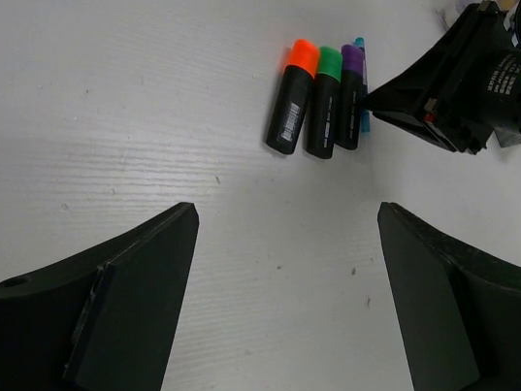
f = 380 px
if the hand moves 30 centimetres straight ahead, does it still fall short of the purple-capped highlighter at x=349, y=109
A) Yes
B) No
B
How far are the pincers' tips from the orange-capped highlighter at x=297, y=80?
A) 18 centimetres
B) 9 centimetres
A
Tell me whether the purple-capped highlighter at x=349, y=109 is left or right of the end effector.
A) right
B) left
A
